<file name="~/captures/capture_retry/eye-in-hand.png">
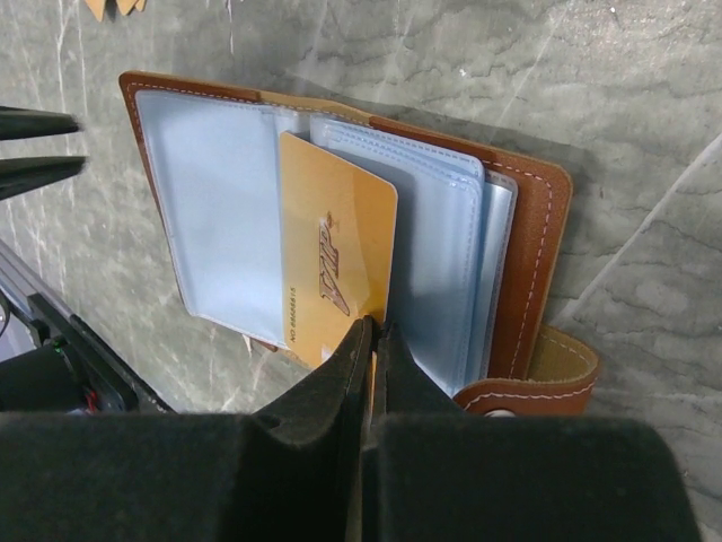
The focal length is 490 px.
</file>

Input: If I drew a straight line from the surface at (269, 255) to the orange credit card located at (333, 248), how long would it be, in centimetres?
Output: I get 3.8 cm.
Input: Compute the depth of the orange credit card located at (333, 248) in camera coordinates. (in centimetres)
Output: Around 15.3 cm.
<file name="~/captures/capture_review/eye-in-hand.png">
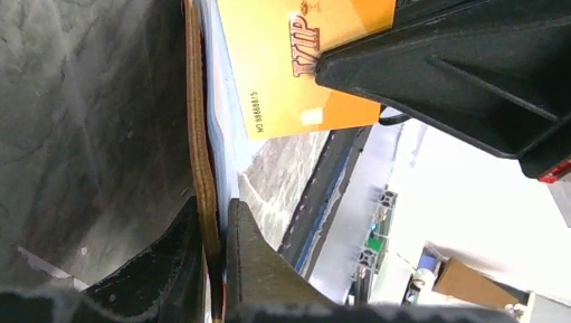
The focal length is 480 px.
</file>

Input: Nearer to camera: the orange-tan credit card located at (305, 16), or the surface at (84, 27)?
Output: the surface at (84, 27)
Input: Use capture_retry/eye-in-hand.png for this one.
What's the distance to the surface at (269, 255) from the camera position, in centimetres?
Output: Looks like 18.2 cm.
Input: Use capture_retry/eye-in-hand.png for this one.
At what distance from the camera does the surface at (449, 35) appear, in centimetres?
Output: Somewhere near 11.5 cm.
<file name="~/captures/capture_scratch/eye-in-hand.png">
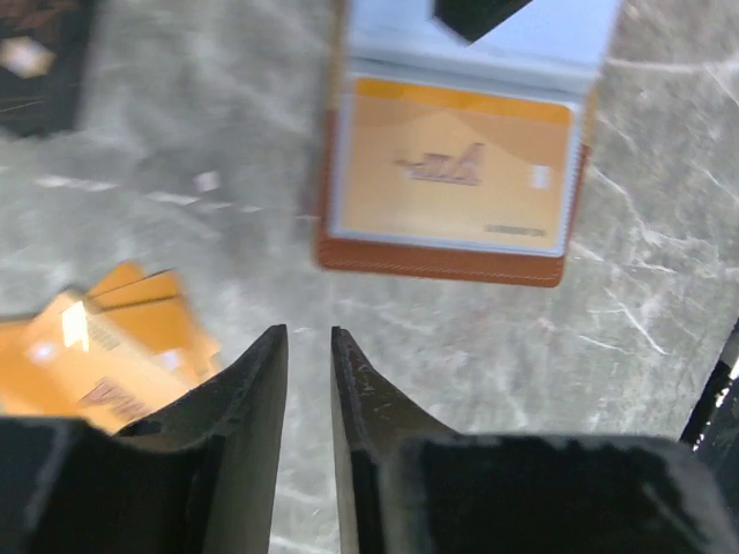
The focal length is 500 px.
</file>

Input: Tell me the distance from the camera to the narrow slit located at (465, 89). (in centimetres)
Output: I'd estimate 18.5 cm.
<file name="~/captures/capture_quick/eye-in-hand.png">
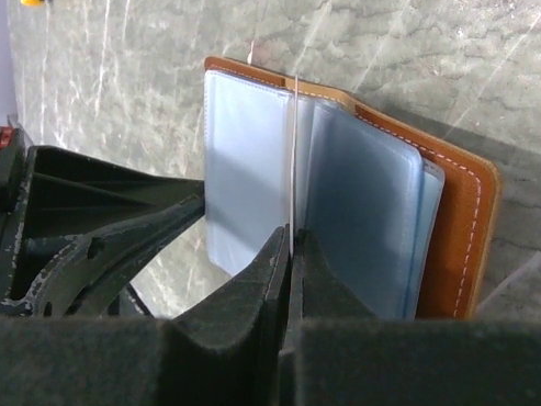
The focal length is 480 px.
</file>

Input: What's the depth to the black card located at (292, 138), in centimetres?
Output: The black card located at (292, 138) sits about 16.6 cm away.
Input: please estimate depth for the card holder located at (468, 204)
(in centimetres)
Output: The camera is 11.2 cm from the card holder located at (468, 204).
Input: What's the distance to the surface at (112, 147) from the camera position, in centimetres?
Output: About 36.4 cm from the camera.
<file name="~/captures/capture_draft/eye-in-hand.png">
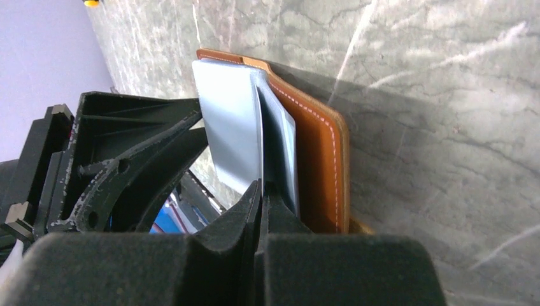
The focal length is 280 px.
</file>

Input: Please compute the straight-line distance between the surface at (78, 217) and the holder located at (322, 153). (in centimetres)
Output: Approximately 11.1 cm.
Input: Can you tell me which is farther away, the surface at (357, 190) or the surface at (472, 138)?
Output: The surface at (357, 190), by depth.
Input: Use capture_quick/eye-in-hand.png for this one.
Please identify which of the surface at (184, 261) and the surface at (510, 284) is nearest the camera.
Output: The surface at (510, 284) is closer to the camera.
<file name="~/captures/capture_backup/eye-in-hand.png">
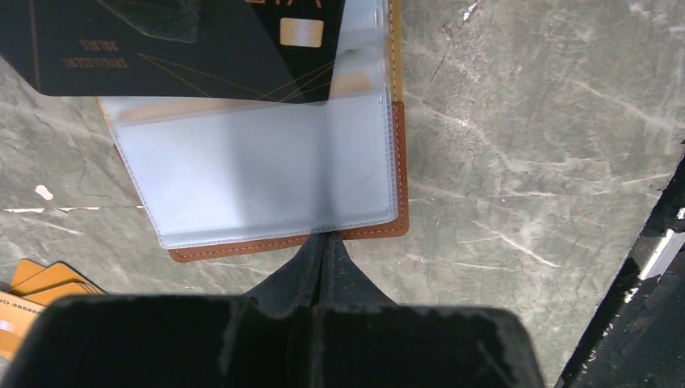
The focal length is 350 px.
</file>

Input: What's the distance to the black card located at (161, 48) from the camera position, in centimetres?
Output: Roughly 9.0 cm.
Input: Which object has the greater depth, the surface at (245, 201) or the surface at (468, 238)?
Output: My answer is the surface at (468, 238).
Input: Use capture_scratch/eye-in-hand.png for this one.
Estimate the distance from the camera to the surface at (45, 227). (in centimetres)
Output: Looks like 18.1 cm.
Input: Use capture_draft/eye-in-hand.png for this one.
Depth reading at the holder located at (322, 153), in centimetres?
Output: 11.0 cm.
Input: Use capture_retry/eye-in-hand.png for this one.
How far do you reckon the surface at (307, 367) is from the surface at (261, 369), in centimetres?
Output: Straight line: 3.9 cm.
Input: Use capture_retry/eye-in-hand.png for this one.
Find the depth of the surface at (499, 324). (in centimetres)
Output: 12.4 cm, roughly.
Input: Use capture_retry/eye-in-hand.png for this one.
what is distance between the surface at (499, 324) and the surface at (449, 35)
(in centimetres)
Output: They're about 7.2 cm apart.
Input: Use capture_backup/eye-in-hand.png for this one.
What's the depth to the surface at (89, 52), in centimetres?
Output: I'd say 8.9 cm.
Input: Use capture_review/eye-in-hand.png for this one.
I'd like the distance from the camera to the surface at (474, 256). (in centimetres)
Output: I'd estimate 244.2 cm.
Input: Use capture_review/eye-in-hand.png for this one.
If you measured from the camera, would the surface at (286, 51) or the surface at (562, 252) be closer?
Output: I'd say the surface at (286, 51).
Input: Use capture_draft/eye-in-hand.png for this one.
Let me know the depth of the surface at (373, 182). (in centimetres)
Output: That's 11.4 cm.
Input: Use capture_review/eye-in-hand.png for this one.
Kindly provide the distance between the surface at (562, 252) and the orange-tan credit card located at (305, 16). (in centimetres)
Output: Straight line: 224.8 cm.
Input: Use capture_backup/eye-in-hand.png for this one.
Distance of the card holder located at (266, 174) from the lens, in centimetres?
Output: It's roughly 12.5 cm from the lens.
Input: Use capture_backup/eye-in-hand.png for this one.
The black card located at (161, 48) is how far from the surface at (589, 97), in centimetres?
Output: About 13.6 cm.
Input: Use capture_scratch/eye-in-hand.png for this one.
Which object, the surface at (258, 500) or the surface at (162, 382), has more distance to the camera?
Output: The surface at (162, 382) is farther.
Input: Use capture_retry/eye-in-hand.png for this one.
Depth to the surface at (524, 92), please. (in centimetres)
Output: The camera is 10.7 cm from the surface at (524, 92).
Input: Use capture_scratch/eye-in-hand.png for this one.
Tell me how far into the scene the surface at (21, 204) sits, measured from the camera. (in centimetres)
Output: Estimated at 17.7 cm.
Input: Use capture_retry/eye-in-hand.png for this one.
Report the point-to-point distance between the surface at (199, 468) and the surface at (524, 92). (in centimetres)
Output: Around 10.3 cm, point to point.
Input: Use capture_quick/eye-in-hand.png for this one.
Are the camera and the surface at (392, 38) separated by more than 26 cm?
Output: nope
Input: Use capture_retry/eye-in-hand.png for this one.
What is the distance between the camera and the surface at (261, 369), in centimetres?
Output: Estimated at 23.5 cm.
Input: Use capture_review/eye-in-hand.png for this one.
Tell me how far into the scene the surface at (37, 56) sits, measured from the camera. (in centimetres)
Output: That's 10.0 cm.
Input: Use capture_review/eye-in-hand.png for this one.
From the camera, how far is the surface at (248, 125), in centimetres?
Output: Around 18.5 cm.
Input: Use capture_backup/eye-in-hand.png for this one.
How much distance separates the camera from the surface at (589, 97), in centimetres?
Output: Roughly 12.0 cm.
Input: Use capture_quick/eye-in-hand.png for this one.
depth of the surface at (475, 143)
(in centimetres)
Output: Close to 12.4 cm.
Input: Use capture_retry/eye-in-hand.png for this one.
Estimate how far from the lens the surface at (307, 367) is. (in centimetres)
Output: I'd say 20.6 cm.
